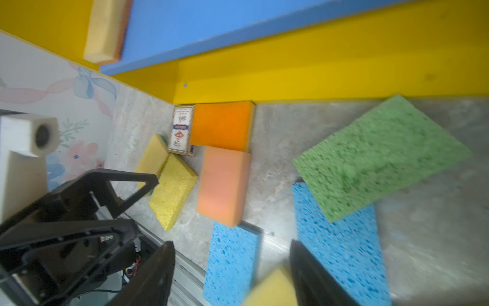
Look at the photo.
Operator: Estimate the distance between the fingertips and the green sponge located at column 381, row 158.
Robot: 15.9 cm.
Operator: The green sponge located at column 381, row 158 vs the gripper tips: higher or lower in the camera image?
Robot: Higher.
